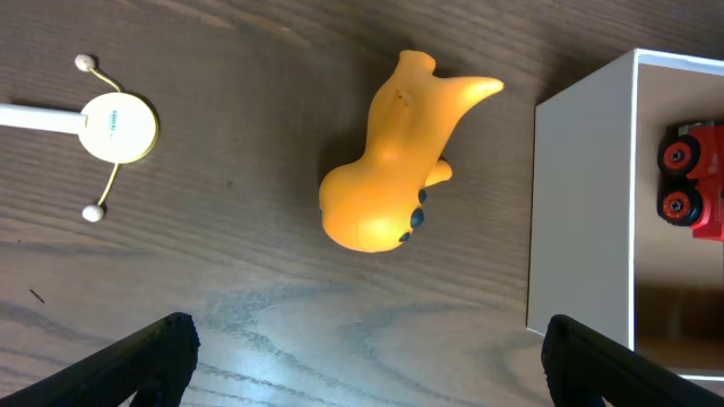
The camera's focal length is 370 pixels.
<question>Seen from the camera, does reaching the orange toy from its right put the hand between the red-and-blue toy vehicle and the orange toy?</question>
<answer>Yes</answer>
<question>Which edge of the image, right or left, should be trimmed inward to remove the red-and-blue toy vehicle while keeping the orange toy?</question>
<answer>Right</answer>
